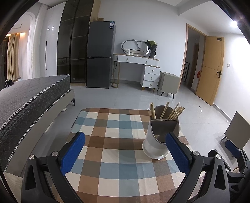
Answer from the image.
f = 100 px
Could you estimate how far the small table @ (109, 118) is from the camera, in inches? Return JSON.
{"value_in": 20.6}
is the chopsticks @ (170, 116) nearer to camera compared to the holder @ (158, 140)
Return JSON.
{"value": false}
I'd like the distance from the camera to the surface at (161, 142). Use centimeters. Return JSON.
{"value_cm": 28.8}
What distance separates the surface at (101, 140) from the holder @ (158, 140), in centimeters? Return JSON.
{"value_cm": 23.3}
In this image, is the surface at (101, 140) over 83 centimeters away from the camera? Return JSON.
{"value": false}
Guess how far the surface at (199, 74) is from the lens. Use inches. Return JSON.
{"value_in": 90.3}
